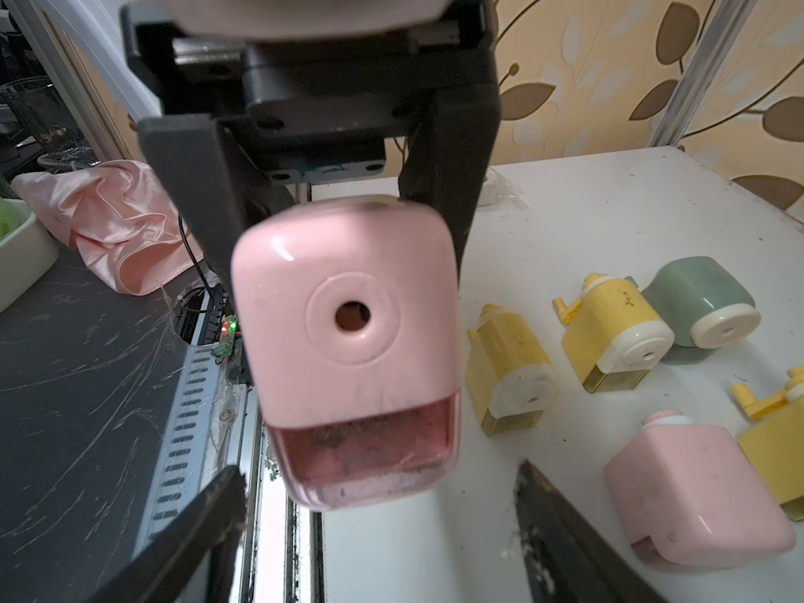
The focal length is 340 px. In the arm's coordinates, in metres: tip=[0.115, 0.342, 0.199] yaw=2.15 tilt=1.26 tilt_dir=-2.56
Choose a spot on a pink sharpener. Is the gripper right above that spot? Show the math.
Pink sharpener: pixel (700, 513)
Spot straight below the gripper: (381, 492)
Offset right in the picture ≈ 0.180 m
Offset up in the picture ≈ 0.025 m (measured parallel to the ground, though from here the point appears below the landing spot)
Picture right, in the arm's axes = (cos(yaw), sin(yaw)) = (cos(2.15), sin(2.15)) = (-0.547, 0.837)
Picture up, in the arm's axes = (-sin(yaw), cos(yaw)) = (-0.837, -0.547)
Move = offset right · picture right + offset up · picture up = 0.180 · (-0.547, 0.837) + 0.025 · (-0.837, -0.547) = (-0.119, 0.137) m
New position = tip + move = (0.115, 0.342) + (-0.119, 0.137) = (-0.004, 0.479) m
Length of the move = √((-0.119)² + 0.137²) = 0.181 m
Lined up (within 0.02 m)? 0.181 ≥ 0.02, so no
